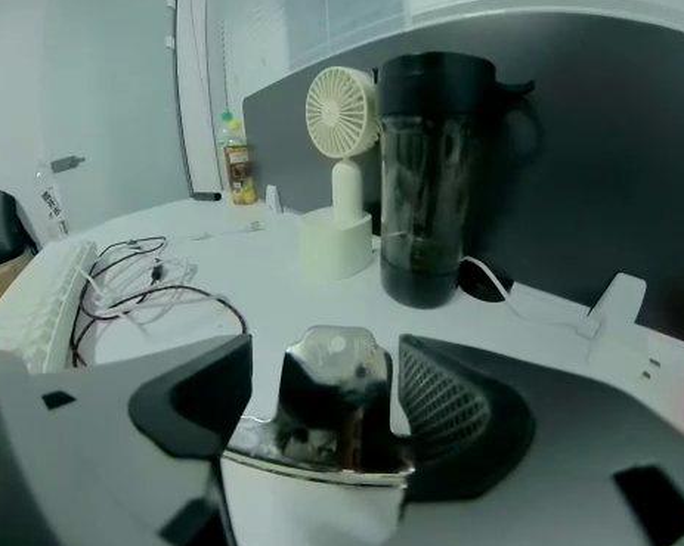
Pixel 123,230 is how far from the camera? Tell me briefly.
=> Somewhere near 14.8 inches.
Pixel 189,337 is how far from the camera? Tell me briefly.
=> Somewhere near 6.5 inches.
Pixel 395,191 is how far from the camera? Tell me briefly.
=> Somewhere near 6.4 inches.
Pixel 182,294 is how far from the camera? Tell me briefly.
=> Somewhere near 8.2 inches.
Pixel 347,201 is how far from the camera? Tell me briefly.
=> Somewhere near 9.0 inches.
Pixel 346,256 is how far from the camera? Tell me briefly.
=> Somewhere near 9.2 inches.
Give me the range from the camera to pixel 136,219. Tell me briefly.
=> I'd say 17.8 inches.
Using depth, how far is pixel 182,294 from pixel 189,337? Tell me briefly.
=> Approximately 2.7 inches.
